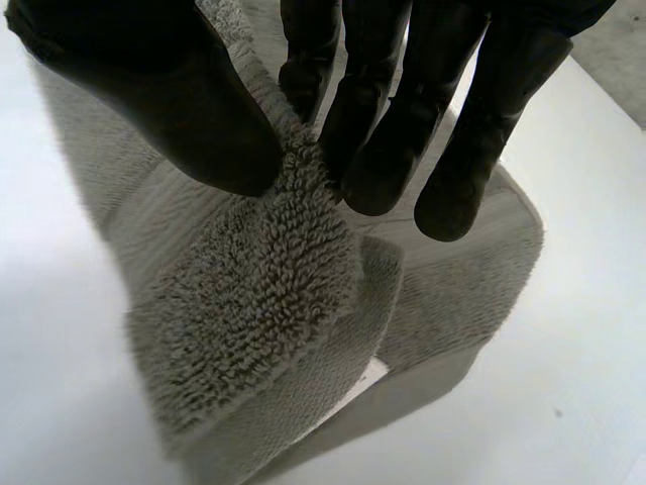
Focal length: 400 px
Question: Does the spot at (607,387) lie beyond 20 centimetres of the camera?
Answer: yes

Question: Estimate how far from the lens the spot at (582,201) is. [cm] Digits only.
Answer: 37.9

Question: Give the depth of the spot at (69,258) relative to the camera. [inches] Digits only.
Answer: 6.9

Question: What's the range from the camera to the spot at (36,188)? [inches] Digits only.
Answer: 7.2

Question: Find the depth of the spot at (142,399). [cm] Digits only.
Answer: 16.3

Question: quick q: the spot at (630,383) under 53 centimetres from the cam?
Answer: yes

